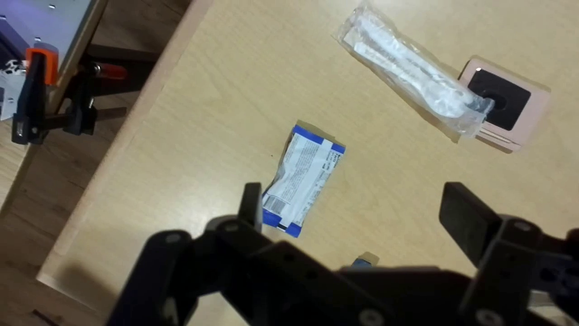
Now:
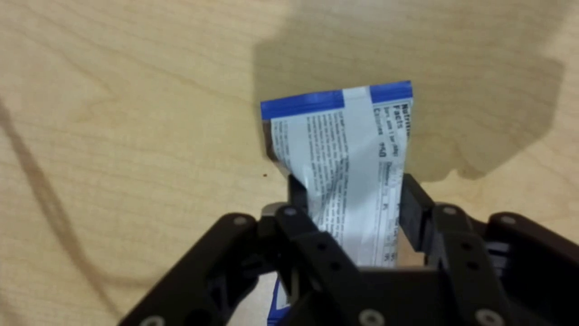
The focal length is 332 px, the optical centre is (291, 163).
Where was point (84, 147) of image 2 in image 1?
[201, 115]
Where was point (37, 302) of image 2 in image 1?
[143, 171]
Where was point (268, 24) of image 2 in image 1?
[297, 102]
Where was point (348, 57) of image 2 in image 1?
[320, 126]
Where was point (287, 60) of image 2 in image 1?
[298, 117]
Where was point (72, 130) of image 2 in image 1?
[199, 106]
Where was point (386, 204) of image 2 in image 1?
[313, 182]
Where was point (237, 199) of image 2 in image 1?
[256, 160]
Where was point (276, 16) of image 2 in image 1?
[301, 101]
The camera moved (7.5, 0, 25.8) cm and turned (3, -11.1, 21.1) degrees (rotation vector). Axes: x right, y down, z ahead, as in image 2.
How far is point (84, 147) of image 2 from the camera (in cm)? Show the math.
Same point in image 1: (201, 115)
Lens distortion: small
Without the rotation = (201, 115) rotated by (-3, 11.1, -21.1) degrees = (259, 156)
Parallax in x = 259 - 84 = 175 px
Pixels from centre = 259 - 291 = -32 px
Depth = (focal length × move right - pixels from centre × move ahead) / parallax = (332 × 7.5 - (-32) × 25.8) / 175 = (2490 - (-825.6)) / 175 = 3315.6 / 175 = 18.9 cm
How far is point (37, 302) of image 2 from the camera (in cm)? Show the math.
Same point in image 1: (143, 171)
Lens distortion: small
Without the rotation = (143, 171) rotated by (-3, 11.1, -21.1) degrees = (228, 226)
Parallax in x = 228 - 37 = 191 px
Pixels from centre = 228 - 291 = -63 px
Depth = (focal length × move right - pixels from centre × move ahead) / parallax = (332 × 7.5 - (-63) × 25.8) / 191 = (2490 - (-1625.4)) / 191 = 4115.4 / 191 = 21.5 cm
